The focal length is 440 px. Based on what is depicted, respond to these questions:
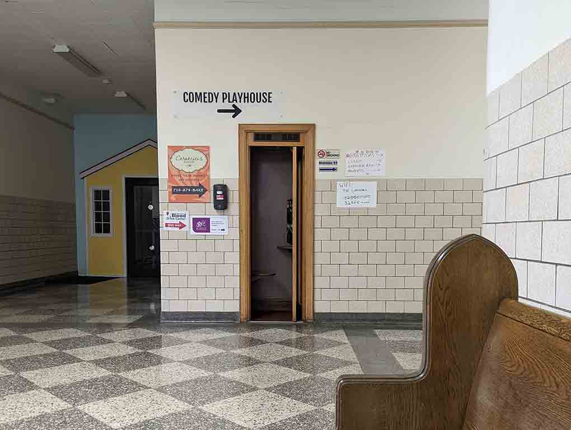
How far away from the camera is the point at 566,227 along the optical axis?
130 cm

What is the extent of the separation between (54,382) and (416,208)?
146 inches

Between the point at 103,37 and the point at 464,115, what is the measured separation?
4.58 m

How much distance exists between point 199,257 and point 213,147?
1226 mm

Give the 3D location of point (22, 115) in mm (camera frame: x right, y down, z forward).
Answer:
(-4904, -1861, 8148)

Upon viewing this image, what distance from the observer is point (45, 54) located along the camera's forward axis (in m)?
6.36

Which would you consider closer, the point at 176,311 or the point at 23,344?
the point at 23,344

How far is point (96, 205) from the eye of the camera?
9703mm

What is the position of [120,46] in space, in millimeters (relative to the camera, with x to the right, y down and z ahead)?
(-2269, -2315, 6023)

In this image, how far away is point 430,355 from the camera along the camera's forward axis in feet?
3.79

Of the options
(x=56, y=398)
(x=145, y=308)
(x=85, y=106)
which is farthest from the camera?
(x=85, y=106)

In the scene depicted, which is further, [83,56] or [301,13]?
[83,56]

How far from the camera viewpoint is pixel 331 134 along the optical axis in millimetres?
4781

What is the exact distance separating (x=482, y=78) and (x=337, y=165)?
183 cm

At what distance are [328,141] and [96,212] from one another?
683 cm

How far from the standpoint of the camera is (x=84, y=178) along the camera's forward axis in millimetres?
9672

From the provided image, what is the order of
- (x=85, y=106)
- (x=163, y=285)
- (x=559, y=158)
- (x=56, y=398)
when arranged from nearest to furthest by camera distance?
(x=559, y=158) < (x=56, y=398) < (x=163, y=285) < (x=85, y=106)

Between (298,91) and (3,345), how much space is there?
383 centimetres

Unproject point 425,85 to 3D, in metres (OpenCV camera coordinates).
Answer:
(1.52, -1.41, 4.77)

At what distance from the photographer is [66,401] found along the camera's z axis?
108 inches

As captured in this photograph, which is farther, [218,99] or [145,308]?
[145,308]

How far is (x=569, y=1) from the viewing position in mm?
1296

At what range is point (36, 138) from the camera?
28.0 feet
